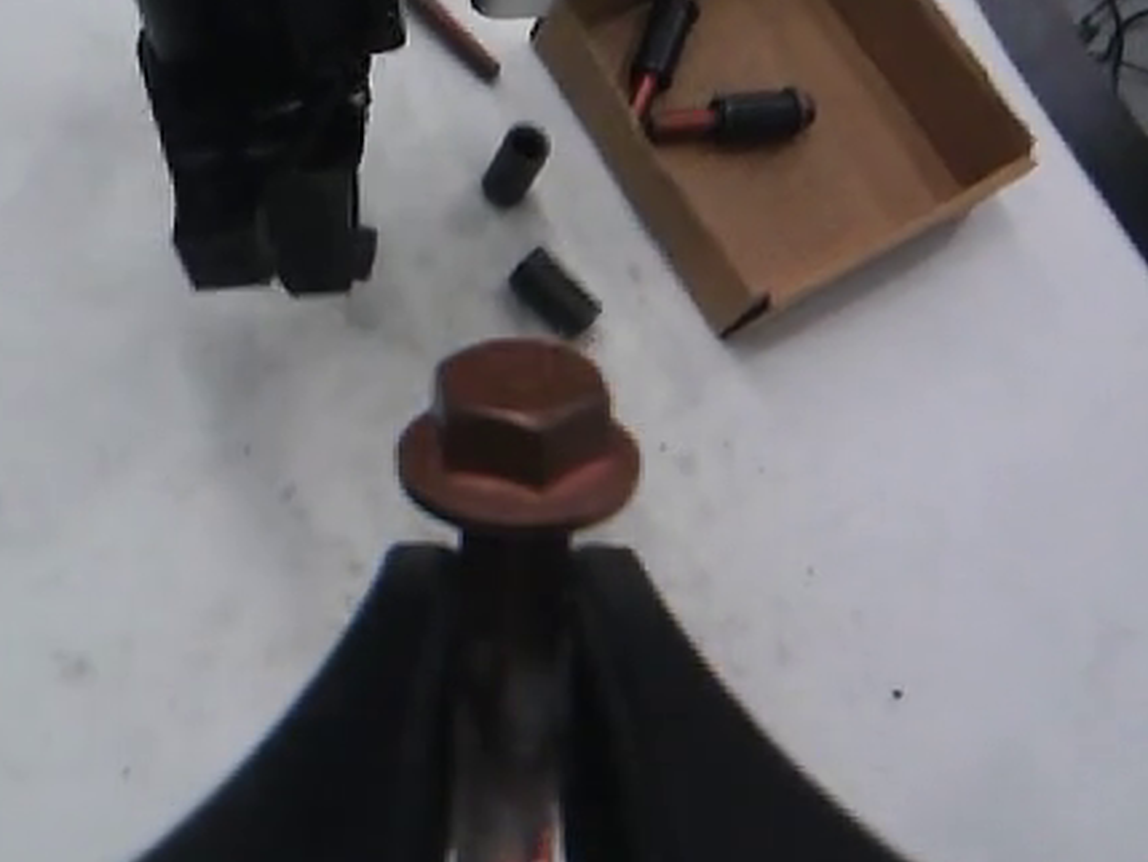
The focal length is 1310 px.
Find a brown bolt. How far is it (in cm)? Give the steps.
Position in the image: (520, 453)
Endpoints: (402, 437), (630, 437)
Apparent size = 630 − 402 = 228 px
True size ≈ 1.9 cm
Distance = focal length × true size / apparent size = 1310 × 1.9 / 228 = 10.9 cm
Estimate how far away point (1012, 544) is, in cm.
51.1
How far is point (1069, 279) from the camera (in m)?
0.57
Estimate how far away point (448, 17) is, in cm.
52.7
